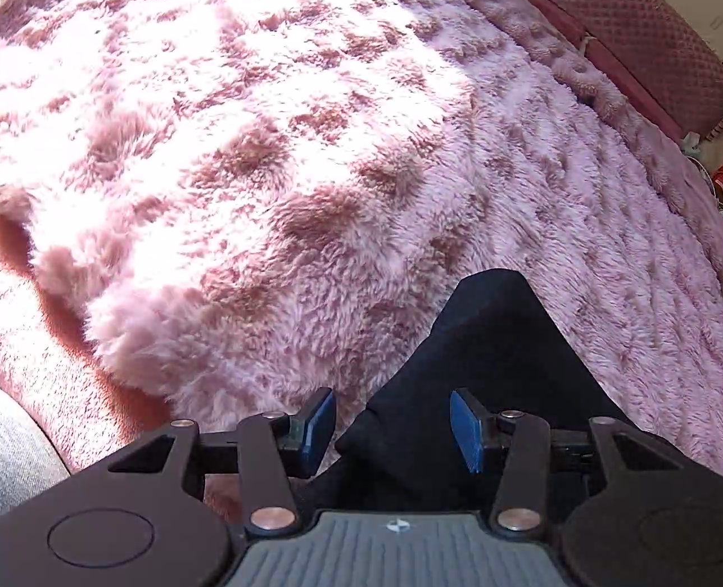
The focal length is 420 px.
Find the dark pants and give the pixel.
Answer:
[486, 366]

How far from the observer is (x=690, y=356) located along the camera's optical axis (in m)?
0.383

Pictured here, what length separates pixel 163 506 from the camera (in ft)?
0.198

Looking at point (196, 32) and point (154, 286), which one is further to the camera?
point (196, 32)

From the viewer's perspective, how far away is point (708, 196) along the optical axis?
878 mm

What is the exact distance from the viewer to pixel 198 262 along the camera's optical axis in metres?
0.190

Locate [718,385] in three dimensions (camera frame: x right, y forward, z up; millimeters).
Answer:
(444, 376, -115)

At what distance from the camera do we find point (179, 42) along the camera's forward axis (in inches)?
10.38

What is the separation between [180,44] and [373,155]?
18.0cm

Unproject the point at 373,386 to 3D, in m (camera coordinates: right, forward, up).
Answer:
(0.006, 0.205, -0.046)

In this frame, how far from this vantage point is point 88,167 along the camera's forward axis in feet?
0.643

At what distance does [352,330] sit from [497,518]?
157 millimetres

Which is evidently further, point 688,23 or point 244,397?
point 688,23

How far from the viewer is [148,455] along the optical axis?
3.13 inches

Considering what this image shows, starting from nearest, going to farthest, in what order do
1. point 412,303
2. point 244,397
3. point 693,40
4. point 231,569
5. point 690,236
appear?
point 231,569, point 244,397, point 412,303, point 690,236, point 693,40

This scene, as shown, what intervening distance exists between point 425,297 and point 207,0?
35.0 centimetres

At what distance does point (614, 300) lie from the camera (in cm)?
33.7

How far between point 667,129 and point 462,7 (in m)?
1.287

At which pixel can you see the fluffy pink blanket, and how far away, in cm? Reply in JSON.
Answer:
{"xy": [294, 147], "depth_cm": 25.9}
